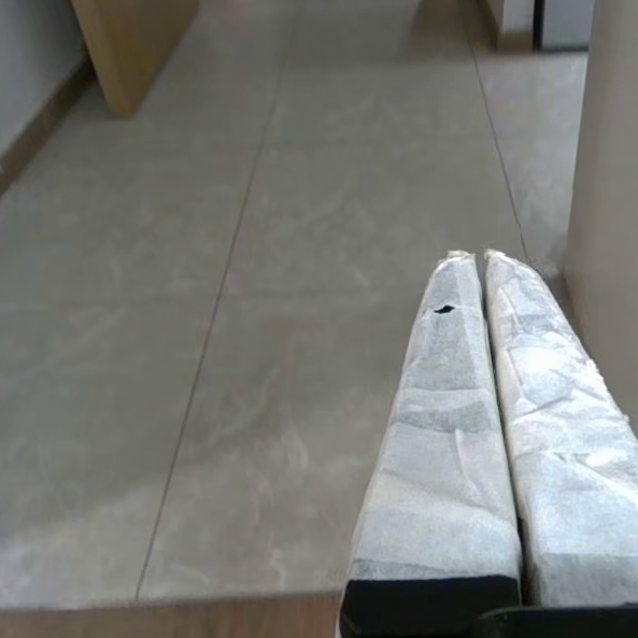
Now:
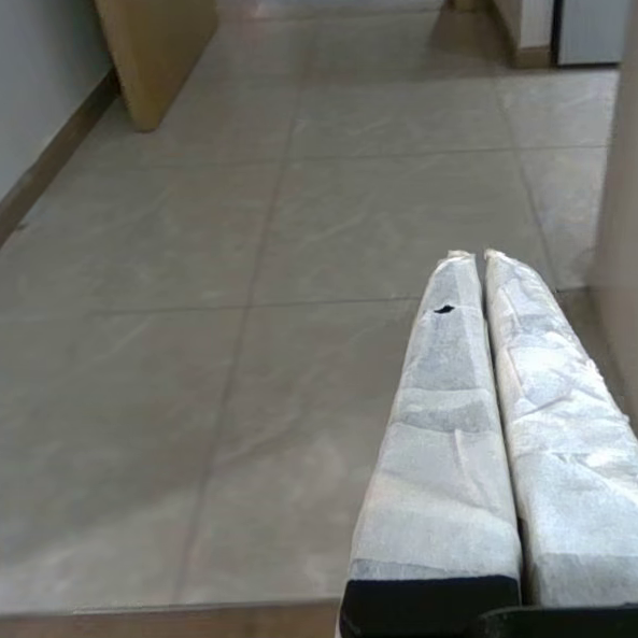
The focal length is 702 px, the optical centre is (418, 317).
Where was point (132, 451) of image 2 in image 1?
[99, 444]
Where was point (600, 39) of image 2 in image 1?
[580, 22]
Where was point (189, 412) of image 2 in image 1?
[157, 404]
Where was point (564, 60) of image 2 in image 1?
[546, 44]
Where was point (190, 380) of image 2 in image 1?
[159, 372]
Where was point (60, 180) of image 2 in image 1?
[34, 168]
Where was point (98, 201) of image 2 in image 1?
[71, 190]
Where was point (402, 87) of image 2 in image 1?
[383, 72]
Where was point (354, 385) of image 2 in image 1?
[324, 376]
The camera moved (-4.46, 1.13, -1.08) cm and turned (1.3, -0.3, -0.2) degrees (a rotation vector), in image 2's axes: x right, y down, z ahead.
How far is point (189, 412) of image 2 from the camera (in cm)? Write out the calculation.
Match in image 1: (157, 404)
Lens distortion: small
Corrected for the turn = (157, 404) rotated by (-1.3, 0.3, 0.2) degrees = (160, 419)
Shift in x = 160 - 189 = -29 px
Pixels from centre = 160 - 418 = -258 px
Depth = (focal length * move right - pixels from centre * move ahead) / shift = (702 * (-4.46) - (-258) * (-1.08)) / (-29) = (-3130.92 - 278.64) / (-29) = -3409.56 / (-29) = 117.6 cm
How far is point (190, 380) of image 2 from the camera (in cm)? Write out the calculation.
Match in image 1: (159, 372)
Lens distortion: small
Corrected for the turn = (159, 372) rotated by (-1.3, 0.3, 0.2) degrees = (162, 387)
Shift in x = 162 - 190 = -28 px
Pixels from centre = 162 - 418 = -256 px
Depth = (focal length * move right - pixels from centre * move ahead) / shift = (702 * (-4.46) - (-256) * (-1.08)) / (-28) = (-3130.92 - 276.48) / (-28) = -3407.4 / (-28) = 121.7 cm
